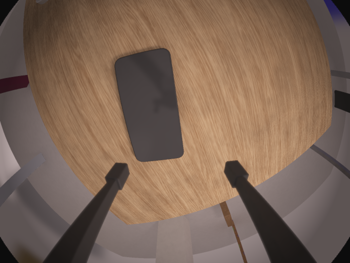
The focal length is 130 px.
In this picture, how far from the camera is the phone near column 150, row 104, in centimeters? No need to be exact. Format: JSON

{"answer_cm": 16}

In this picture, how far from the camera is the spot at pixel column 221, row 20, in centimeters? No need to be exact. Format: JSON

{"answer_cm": 12}

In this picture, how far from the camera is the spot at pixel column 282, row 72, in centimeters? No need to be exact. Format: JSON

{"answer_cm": 15}

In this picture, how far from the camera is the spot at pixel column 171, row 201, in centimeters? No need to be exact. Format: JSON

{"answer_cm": 24}

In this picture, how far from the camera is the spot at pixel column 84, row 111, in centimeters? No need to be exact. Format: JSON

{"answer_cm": 17}

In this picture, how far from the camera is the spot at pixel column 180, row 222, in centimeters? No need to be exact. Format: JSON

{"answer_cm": 153}

